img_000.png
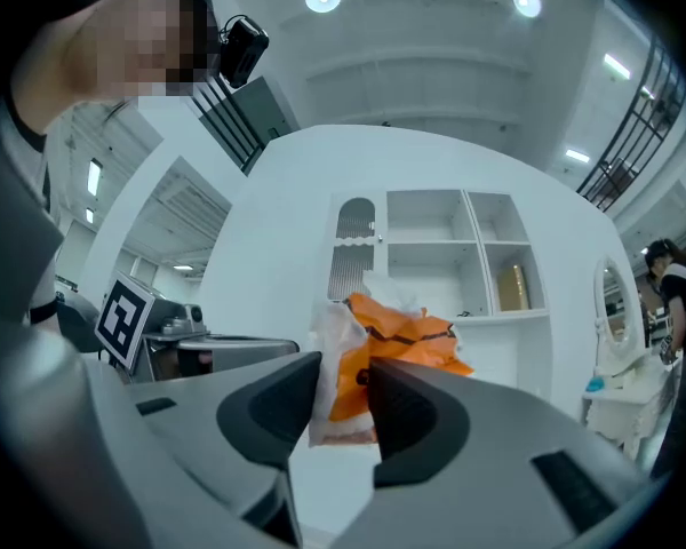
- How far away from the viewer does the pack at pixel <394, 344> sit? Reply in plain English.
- The pack at pixel <394, 344> lies at roughly 109mm from the camera.
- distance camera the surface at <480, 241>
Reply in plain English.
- Looking through the camera, the surface at <480, 241> is about 584mm away.
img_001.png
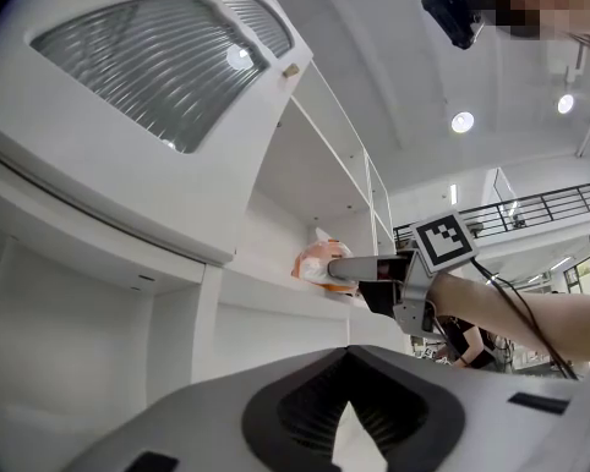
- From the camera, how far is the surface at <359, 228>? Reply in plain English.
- The surface at <359, 228> appears at a camera distance of 515mm.
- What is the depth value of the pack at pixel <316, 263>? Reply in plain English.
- The distance from the camera to the pack at pixel <316, 263> is 265mm.
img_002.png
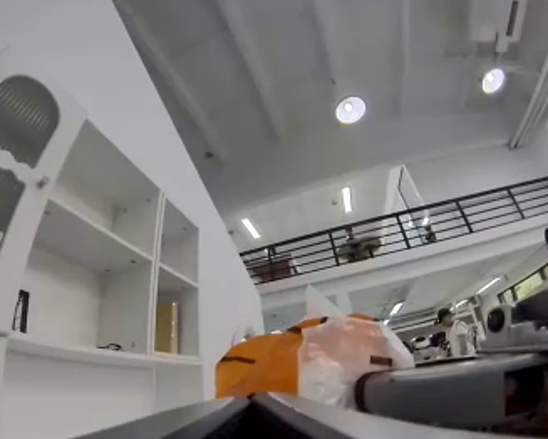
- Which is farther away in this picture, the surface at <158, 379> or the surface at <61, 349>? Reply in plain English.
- When the surface at <158, 379> and the surface at <61, 349> are compared by camera distance, the farther is the surface at <158, 379>.
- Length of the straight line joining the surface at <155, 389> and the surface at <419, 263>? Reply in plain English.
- The direct distance between the surface at <155, 389> and the surface at <419, 263> works out to 3117mm.
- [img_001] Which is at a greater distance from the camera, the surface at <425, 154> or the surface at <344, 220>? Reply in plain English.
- Comparing how far the surface at <425, 154> and the surface at <344, 220> are from the camera, the farther is the surface at <425, 154>.
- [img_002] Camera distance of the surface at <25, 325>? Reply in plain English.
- The camera sees the surface at <25, 325> at a depth of 426mm.
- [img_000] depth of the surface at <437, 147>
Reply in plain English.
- The depth of the surface at <437, 147> is 1109mm.
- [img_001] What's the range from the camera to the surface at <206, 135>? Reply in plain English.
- The surface at <206, 135> is at a depth of 145mm.
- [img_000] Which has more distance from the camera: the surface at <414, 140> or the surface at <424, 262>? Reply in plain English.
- Checking the surface at <424, 262> against the surface at <414, 140>, the farther from the camera turns out to be the surface at <414, 140>.
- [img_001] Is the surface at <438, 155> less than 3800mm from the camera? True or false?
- true
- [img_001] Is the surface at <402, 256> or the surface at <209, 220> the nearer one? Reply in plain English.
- Comparing how far the surface at <402, 256> and the surface at <209, 220> are from the camera, the nearer is the surface at <209, 220>.
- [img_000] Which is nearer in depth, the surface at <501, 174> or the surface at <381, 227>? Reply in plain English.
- In the comparison between the surface at <501, 174> and the surface at <381, 227>, the closer to the camera is the surface at <381, 227>.
